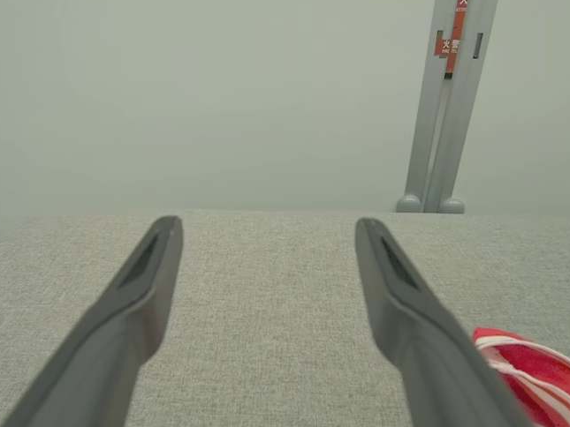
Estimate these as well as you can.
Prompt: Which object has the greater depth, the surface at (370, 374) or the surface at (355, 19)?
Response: The surface at (355, 19)

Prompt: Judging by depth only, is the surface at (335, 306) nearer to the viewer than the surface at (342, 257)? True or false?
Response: True

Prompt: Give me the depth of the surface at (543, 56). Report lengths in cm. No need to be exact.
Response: ~62 cm

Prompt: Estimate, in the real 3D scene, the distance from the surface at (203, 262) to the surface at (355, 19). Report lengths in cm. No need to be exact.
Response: ~44 cm

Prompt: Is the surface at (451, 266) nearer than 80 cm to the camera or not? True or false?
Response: True

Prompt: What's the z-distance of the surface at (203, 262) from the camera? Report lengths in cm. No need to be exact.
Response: ~34 cm

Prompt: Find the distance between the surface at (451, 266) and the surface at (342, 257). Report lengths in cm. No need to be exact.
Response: ~8 cm

